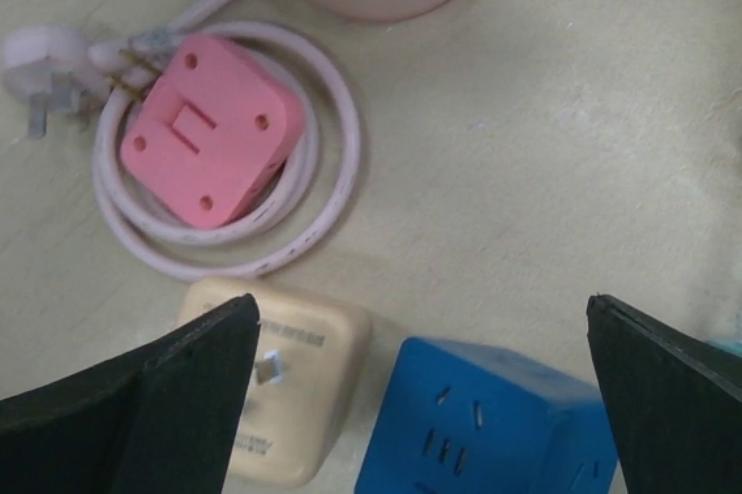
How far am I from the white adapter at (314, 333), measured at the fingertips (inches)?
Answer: Approximately 1.7 inches
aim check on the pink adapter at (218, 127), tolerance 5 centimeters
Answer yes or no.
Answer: No
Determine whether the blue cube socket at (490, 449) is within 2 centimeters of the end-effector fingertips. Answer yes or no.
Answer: No
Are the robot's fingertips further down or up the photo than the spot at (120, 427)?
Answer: Up
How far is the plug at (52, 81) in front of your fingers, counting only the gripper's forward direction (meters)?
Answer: Approximately 0.103 meters
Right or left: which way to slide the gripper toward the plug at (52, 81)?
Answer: Left
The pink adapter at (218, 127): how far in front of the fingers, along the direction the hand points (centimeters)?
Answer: Approximately 8.9 centimeters
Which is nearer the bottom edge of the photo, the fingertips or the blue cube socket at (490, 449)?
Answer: The blue cube socket at (490, 449)
